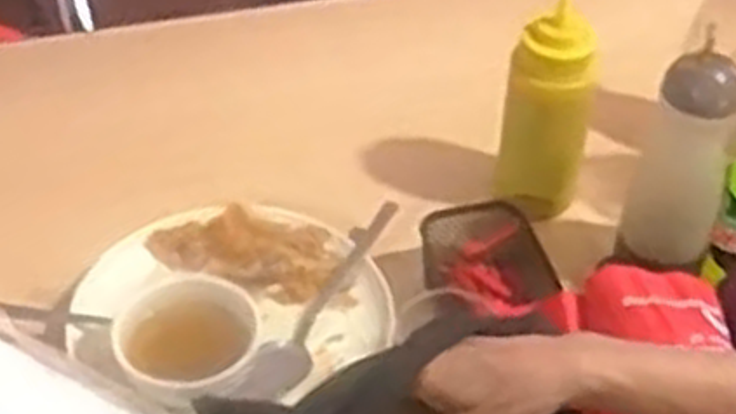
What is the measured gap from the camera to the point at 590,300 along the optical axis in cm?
83.1

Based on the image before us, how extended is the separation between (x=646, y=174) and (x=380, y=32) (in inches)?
12.82

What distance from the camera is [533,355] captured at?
648 mm

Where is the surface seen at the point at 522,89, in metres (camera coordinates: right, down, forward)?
(0.115, -0.087, 0.944)

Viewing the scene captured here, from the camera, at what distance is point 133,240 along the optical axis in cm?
97.6

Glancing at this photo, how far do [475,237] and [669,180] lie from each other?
0.496 ft

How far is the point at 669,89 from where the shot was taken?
0.881m

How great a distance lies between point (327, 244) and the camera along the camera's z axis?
3.198ft

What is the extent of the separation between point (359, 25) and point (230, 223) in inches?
11.31

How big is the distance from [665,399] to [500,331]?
0.097 metres

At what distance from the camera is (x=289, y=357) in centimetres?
90.1

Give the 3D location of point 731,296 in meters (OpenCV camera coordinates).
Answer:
(0.247, 0.060, 0.843)

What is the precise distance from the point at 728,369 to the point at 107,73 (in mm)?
658

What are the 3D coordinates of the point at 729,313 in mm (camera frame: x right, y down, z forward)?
(243, 72, 835)

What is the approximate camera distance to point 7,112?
3.603ft

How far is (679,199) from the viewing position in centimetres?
93.4

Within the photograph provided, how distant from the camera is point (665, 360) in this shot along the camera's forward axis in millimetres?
644
